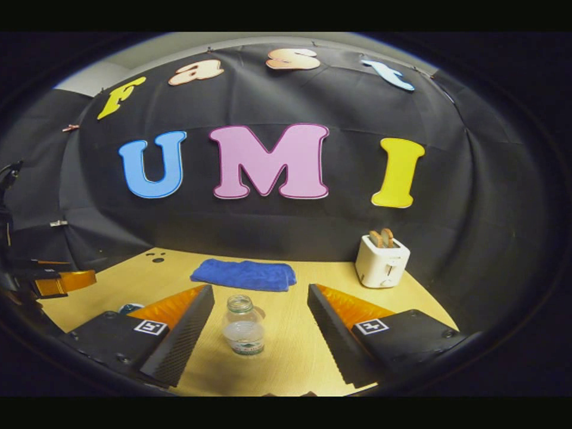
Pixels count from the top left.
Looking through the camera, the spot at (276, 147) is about 60.4 cm away.
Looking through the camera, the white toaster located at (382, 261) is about 50.4 cm away.
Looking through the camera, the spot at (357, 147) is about 59.5 cm away.
